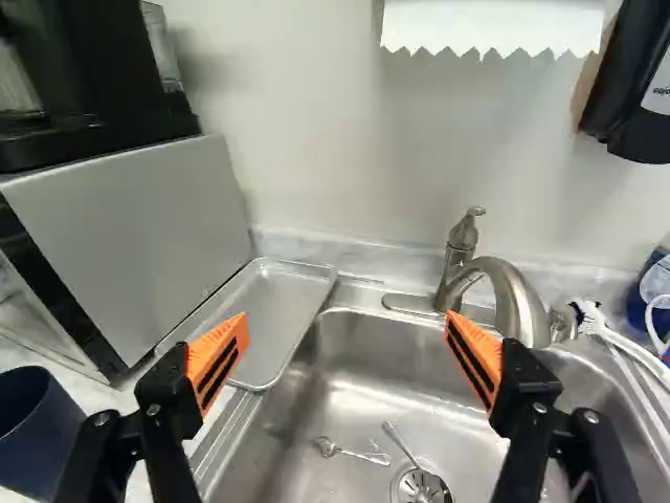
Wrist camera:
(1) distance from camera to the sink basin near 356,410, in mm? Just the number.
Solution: 552
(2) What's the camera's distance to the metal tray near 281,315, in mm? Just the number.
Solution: 512
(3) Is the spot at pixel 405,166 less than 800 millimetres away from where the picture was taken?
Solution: yes
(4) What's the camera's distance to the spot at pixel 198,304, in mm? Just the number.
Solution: 499
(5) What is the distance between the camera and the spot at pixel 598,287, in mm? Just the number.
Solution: 484
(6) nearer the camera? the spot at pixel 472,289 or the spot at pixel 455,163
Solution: spot at pixel 455,163
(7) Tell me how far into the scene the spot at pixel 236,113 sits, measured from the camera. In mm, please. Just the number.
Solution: 534
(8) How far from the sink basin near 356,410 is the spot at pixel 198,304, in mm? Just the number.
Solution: 404
